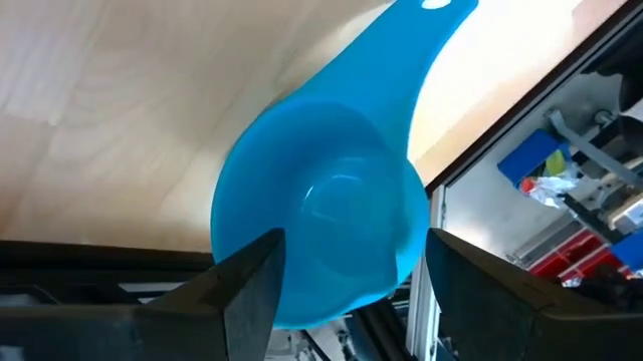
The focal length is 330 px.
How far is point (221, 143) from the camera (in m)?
0.142
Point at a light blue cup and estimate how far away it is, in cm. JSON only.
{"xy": [317, 178], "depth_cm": 13.6}
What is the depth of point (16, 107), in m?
0.096
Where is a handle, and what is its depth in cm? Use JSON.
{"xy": [372, 79], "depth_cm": 12.6}
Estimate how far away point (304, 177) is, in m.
0.136
